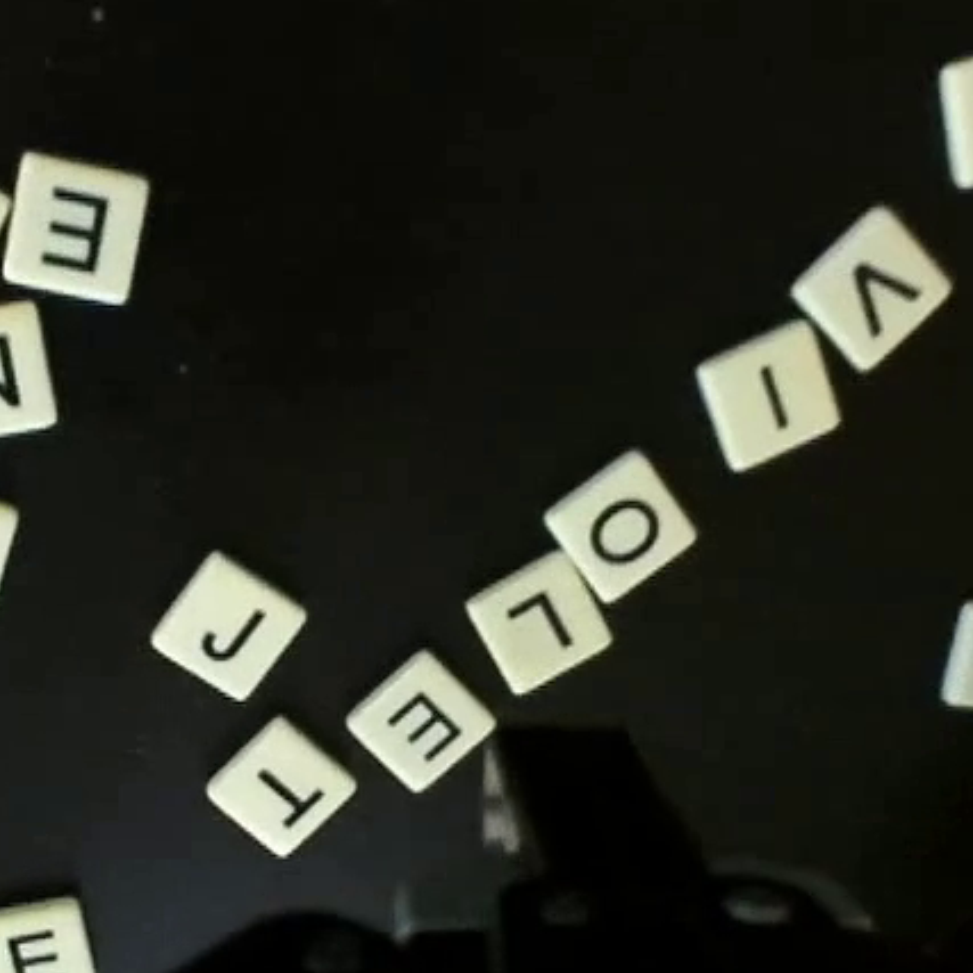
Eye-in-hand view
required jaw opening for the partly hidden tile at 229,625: 0.019 m
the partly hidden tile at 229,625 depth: 0.275 m
